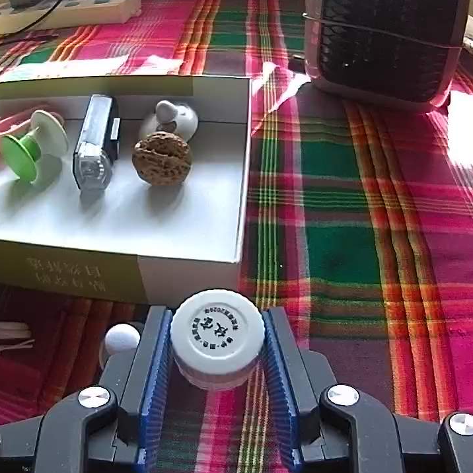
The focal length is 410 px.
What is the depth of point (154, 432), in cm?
7.8
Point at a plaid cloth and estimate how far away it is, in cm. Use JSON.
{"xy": [447, 269], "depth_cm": 18.3}
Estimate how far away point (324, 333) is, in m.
0.163
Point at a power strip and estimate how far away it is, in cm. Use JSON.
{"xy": [57, 12], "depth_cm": 42.3}
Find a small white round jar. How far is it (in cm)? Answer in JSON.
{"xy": [217, 340], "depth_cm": 10.8}
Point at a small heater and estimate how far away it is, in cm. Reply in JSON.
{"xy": [388, 18], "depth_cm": 23.3}
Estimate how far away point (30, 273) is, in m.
0.165
